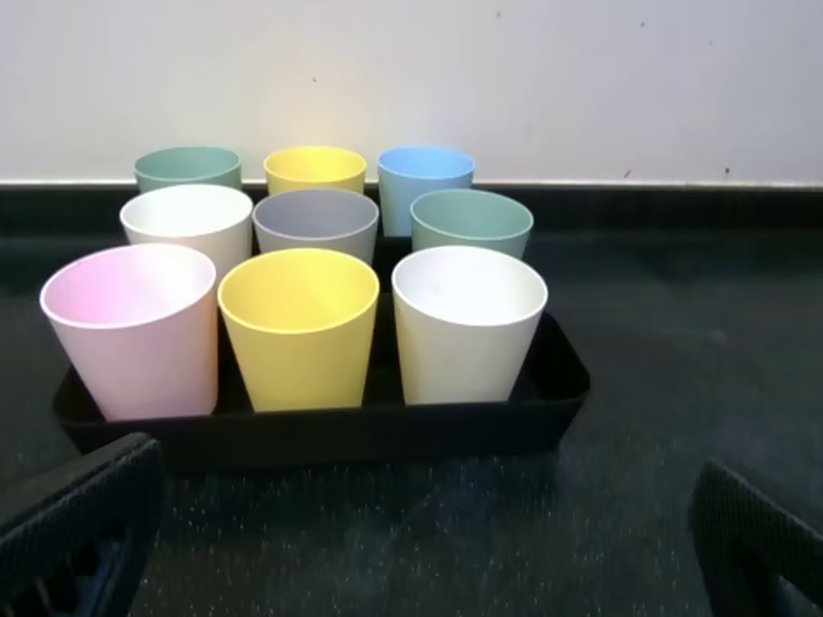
Measured across, the yellow cup @ (299, 292) comes to 2.5 in.
Looking through the camera, the yellow cup @ (299, 292) is about 11.7 in away.
Seen from the camera, the black tray lies at a depth of 10.2 in.
